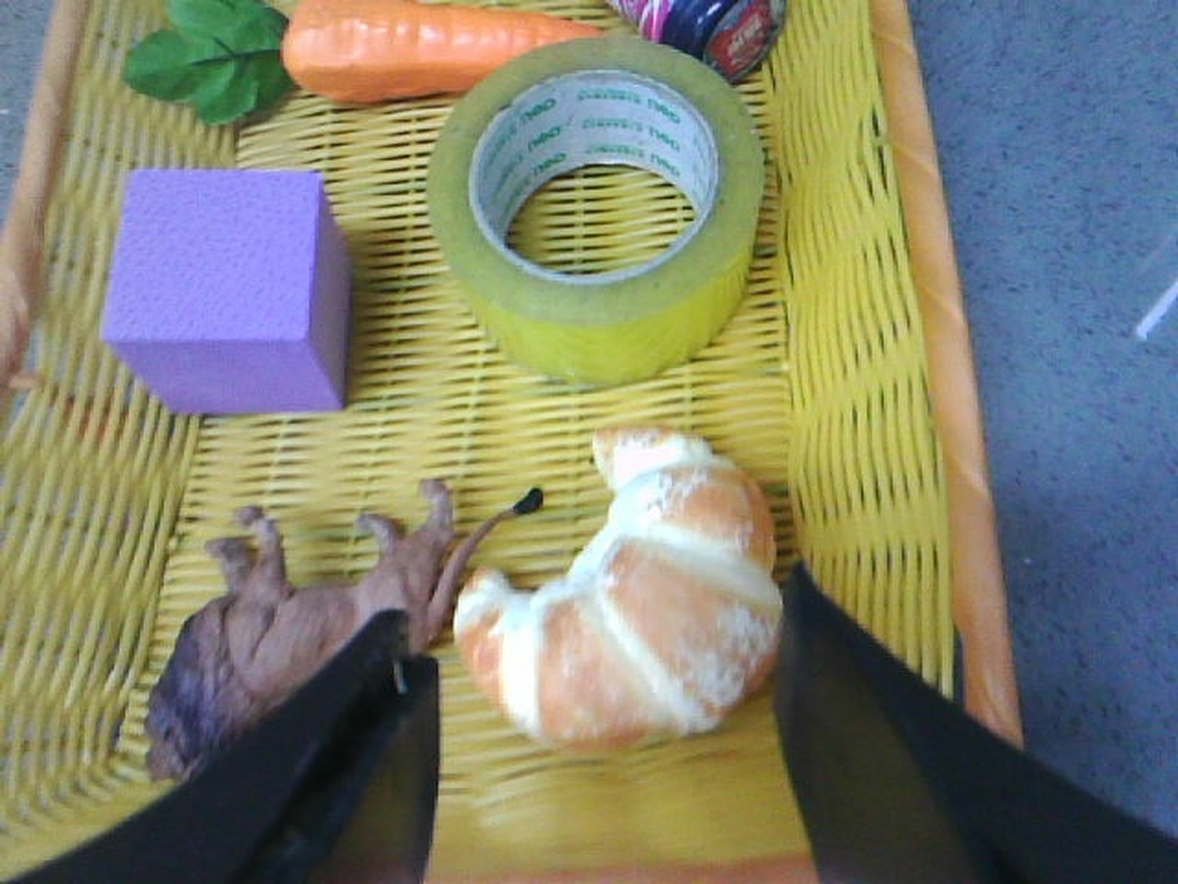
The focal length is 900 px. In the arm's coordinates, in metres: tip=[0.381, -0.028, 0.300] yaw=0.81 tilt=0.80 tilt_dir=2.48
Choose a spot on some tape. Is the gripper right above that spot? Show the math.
Tape: at (562, 109)
Going straight down, the gripper lands at: (661, 766)
Error right in the image ≈ -0.023 m
Error up in the image ≈ 0.217 m
Image right, in the arm's axes = (cos(yaw), sin(yaw)) = (cos(0.81), sin(0.81)) = (0.689, 0.724)
Image up, in the arm's axes = (-sin(yaw), cos(yaw)) = (-0.724, 0.689)
Move = error right × image right + error up × image up = -0.023 × (0.689, 0.724) + 0.217 × (-0.724, 0.689) = (-0.173, 0.133) m
New position = tip + move = (0.381, -0.028) + (-0.173, 0.133) = (0.208, 0.105) m
Length of the move = √((-0.173)² + 0.133²) = 0.218 m
Lined up (within 0.02 m)? 0.218 ≥ 0.02, so no
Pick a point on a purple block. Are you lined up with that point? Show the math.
Purple block: at (230, 275)
Going straight down, the gripper lands at: (661, 766)
Error right in the image ≈ -0.122 m
Error up in the image ≈ 0.140 m
Image right, in the arm's axes = (cos(yaw), sin(yaw)) = (cos(0.81), sin(0.81)) = (0.689, 0.724)
Image up, in the arm's axes = (-sin(yaw), cos(yaw)) = (-0.724, 0.689)
Move = error right × image right + error up × image up = -0.122 × (0.689, 0.724) + 0.140 × (-0.724, 0.689) = (-0.185, 0.008) m
New position = tip + move = (0.381, -0.028) + (-0.185, 0.008) = (0.196, -0.020) m
Length of the move = √((-0.185)² + 0.008²) = 0.185 m
Lined up (within 0.02 m)? 0.185 ≥ 0.02, so no
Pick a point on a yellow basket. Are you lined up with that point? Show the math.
Yellow basket: at (836, 391)
Going straight down, the gripper lands at: (661, 766)
Error right in the image ≈ 0.062 m
Error up in the image ≈ 0.110 m
Image right, in the arm's axes = (cos(yaw), sin(yaw)) = (cos(0.81), sin(0.81)) = (0.689, 0.724)
Image up, in the arm's axes = (-sin(yaw), cos(yaw)) = (-0.724, 0.689)
Move = error right × image right + error up × image up = 0.062 × (0.689, 0.724) + 0.110 × (-0.724, 0.689) = (-0.037, 0.121) m
New position = tip + move = (0.381, -0.028) + (-0.037, 0.121) = (0.344, 0.093) m
Length of the move = √((-0.037)² + 0.121²) = 0.127 m
Lined up (within 0.02 m)? 0.127 ≥ 0.02, so no
